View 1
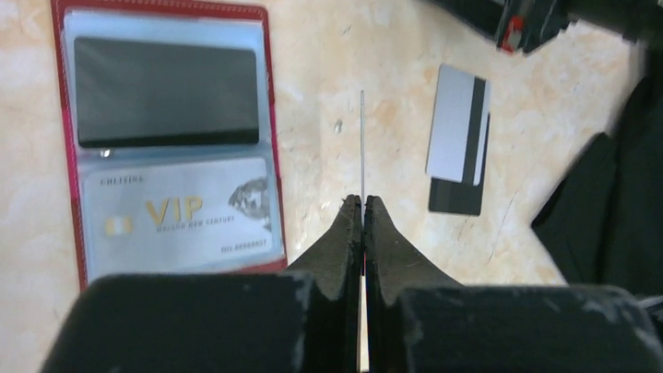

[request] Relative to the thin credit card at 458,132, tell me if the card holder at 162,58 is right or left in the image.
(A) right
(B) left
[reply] B
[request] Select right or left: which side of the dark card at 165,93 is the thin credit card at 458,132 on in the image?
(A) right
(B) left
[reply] A
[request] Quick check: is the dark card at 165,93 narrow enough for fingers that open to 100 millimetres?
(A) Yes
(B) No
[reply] A
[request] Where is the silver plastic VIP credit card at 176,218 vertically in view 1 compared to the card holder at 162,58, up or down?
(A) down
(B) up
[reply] A
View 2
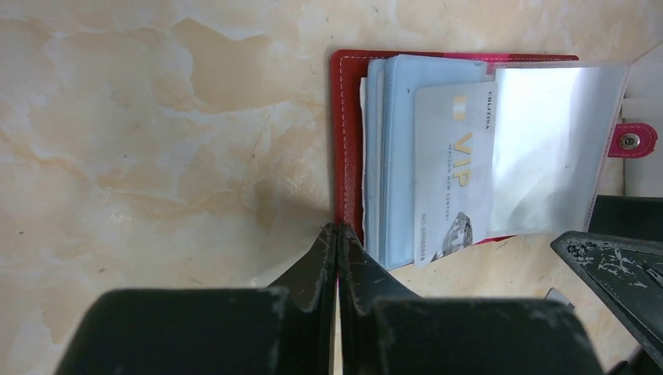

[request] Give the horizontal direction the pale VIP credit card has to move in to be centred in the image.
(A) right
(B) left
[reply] B
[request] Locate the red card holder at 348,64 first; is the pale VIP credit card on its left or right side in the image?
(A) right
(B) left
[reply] A
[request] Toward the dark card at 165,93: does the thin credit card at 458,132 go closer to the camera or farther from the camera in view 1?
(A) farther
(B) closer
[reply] B
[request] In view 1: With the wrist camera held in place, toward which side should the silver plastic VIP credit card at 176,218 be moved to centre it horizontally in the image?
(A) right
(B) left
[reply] A
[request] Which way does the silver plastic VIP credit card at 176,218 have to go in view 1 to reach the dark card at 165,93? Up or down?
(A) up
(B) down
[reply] A
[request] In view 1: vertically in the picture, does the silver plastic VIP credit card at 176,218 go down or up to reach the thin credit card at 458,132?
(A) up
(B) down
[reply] A
